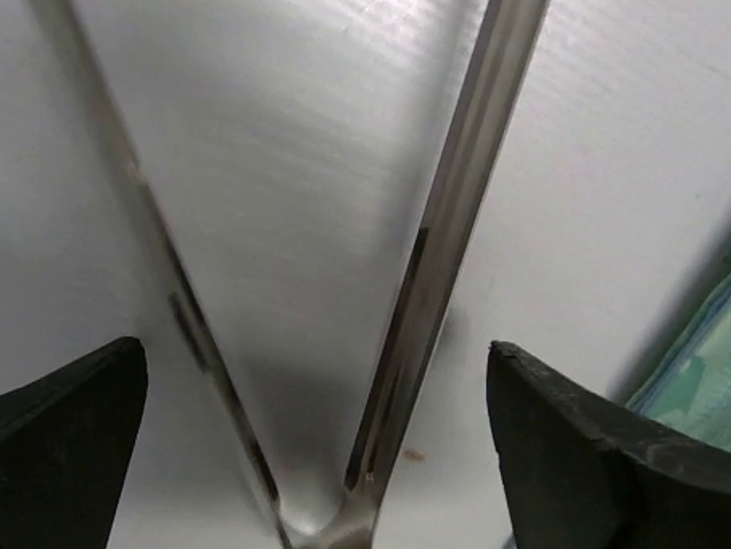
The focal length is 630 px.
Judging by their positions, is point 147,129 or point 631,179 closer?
point 147,129

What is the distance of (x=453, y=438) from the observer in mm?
181

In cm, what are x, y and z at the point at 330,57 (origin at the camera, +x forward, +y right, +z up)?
(13.2, -0.7, 4.5)

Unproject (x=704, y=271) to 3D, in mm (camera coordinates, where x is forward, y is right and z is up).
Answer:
(173, 91, 1)

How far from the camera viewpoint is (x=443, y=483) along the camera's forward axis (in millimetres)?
187

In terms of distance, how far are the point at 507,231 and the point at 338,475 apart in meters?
0.083

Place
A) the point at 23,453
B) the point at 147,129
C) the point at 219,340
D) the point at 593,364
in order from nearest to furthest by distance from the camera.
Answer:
the point at 23,453
the point at 147,129
the point at 219,340
the point at 593,364

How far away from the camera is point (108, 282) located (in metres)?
0.142

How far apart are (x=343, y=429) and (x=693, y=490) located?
0.117 meters

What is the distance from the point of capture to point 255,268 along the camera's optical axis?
14.8cm

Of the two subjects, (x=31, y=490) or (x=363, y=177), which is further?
(x=363, y=177)

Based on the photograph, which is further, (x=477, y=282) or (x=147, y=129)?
(x=477, y=282)

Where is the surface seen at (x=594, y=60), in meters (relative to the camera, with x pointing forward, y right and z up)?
(0.143, 0.051, 0.048)

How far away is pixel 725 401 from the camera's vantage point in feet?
0.613

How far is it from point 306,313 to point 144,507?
7.4 cm

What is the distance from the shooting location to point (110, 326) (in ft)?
0.480

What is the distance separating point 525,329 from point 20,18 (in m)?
0.136

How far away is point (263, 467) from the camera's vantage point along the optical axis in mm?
172

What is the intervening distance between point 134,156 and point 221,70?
0.026m

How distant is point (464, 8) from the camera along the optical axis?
133mm

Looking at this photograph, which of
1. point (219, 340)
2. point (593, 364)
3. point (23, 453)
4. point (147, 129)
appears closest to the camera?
point (23, 453)

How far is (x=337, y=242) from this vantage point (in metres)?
0.149

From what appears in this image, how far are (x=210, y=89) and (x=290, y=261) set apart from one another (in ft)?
0.140
